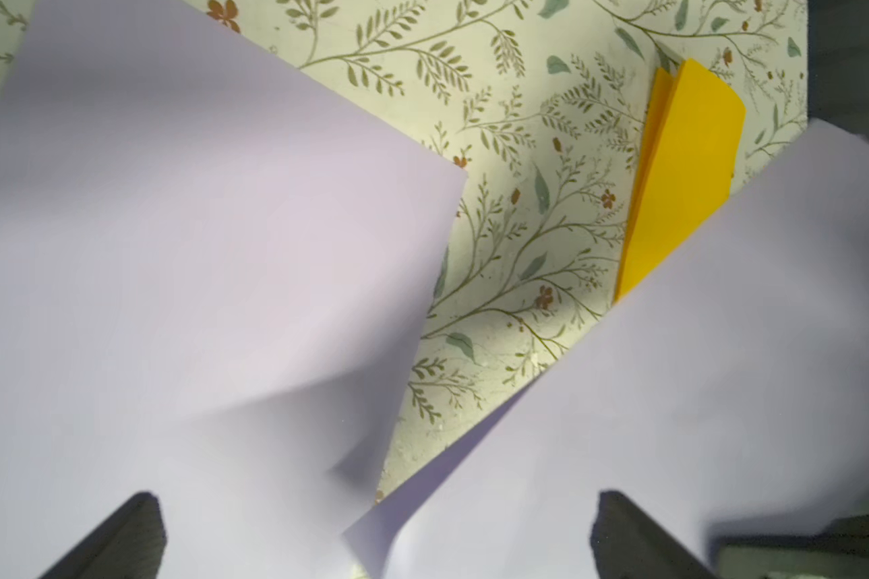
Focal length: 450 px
Q: Check: the paper at 166,315 lies to the left of the end effector? Answer yes or no.
A: Yes
Q: Determine the axial distance between the fingertips and the paper at 166,315. I need it in mm. Digits only.
A: 100
